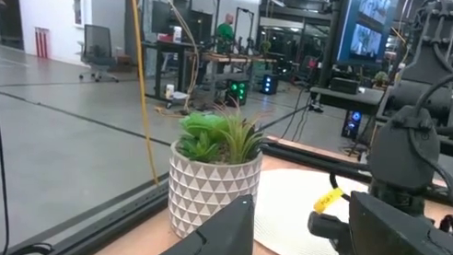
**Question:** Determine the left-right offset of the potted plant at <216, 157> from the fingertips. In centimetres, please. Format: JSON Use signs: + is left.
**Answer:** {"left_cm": 8.6}

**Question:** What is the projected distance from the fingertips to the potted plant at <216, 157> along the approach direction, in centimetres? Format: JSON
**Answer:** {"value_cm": 28.4}

